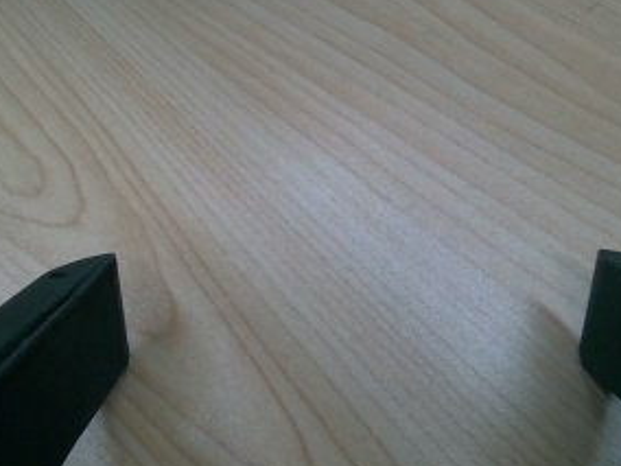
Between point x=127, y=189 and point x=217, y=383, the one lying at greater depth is point x=127, y=189.
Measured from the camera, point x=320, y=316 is 12.9cm away.
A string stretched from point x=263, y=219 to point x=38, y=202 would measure 6.9cm.
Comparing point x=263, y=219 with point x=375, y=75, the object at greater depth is point x=375, y=75.
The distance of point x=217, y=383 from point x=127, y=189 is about 6.6cm.
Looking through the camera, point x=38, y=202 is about 14.3cm away.
